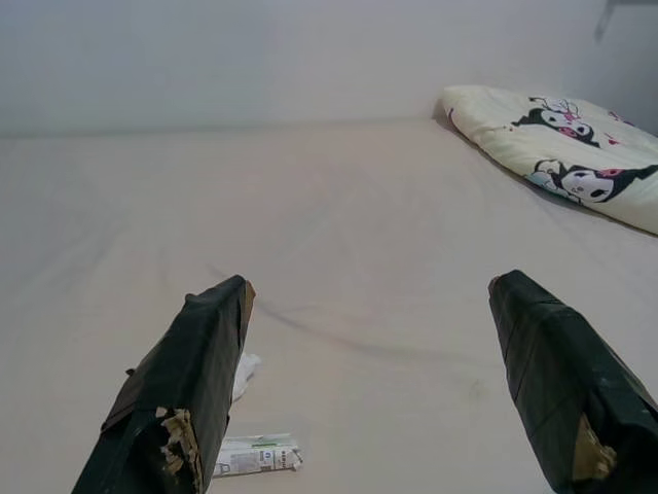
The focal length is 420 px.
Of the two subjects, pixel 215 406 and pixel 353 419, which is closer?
pixel 215 406

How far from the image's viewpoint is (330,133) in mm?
941

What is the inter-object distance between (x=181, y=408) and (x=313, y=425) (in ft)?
1.249

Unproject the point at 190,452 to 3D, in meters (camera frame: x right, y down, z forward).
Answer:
(-0.022, 0.034, 0.067)

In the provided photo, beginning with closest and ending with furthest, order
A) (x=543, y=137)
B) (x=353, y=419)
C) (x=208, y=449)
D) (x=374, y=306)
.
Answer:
(x=208, y=449) < (x=353, y=419) < (x=374, y=306) < (x=543, y=137)

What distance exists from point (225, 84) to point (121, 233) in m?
0.428

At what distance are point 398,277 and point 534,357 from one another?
19.92 inches

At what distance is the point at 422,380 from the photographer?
1.502ft

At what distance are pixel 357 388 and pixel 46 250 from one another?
18.54 inches

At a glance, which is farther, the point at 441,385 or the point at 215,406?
the point at 441,385

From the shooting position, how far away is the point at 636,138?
3.238ft

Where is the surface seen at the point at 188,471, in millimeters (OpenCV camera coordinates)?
(-23, 38, 68)

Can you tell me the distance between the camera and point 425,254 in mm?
630

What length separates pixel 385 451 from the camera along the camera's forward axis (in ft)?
1.295

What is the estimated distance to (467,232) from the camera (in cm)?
68.7

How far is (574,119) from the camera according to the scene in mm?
1010

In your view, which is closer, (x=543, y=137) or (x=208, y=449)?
(x=208, y=449)

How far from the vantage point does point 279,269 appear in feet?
1.901

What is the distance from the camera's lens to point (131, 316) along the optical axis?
502 millimetres

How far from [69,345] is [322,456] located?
12.23 inches

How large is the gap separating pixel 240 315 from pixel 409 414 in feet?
1.245

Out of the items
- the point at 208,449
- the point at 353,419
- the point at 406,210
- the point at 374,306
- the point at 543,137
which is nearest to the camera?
the point at 208,449

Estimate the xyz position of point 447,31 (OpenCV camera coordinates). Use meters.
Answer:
(0.277, -0.487, 0.958)
